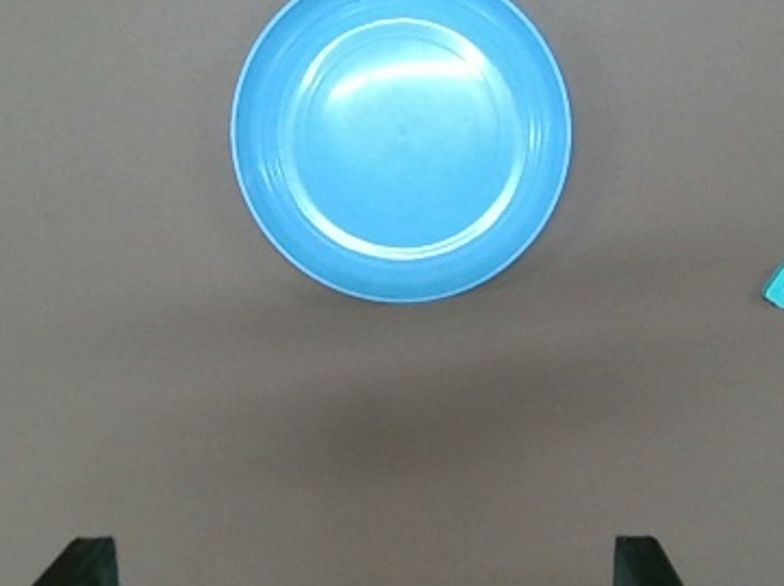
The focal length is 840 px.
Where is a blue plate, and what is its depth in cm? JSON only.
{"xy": [402, 107], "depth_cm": 50.2}
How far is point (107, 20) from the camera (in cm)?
50.5
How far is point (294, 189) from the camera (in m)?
0.507
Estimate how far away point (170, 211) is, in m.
0.520
